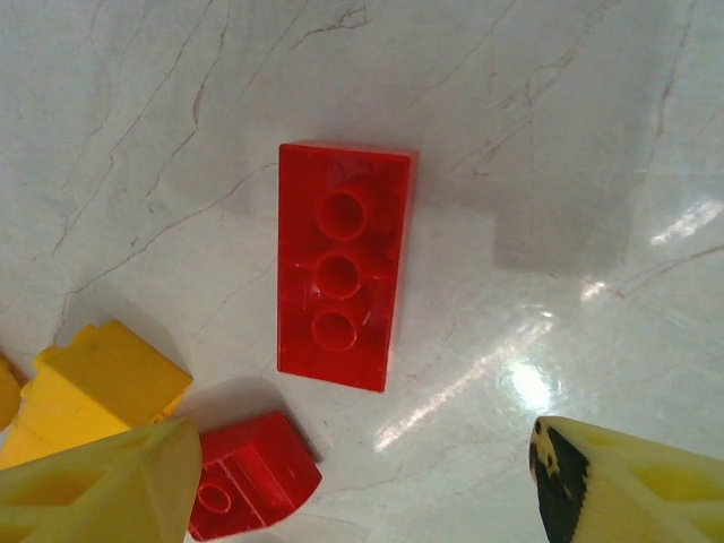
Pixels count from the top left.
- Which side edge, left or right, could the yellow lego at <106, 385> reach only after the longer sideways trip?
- Right
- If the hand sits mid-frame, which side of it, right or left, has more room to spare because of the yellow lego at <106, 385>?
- Right
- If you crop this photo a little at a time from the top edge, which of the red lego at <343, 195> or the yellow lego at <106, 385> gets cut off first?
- The red lego
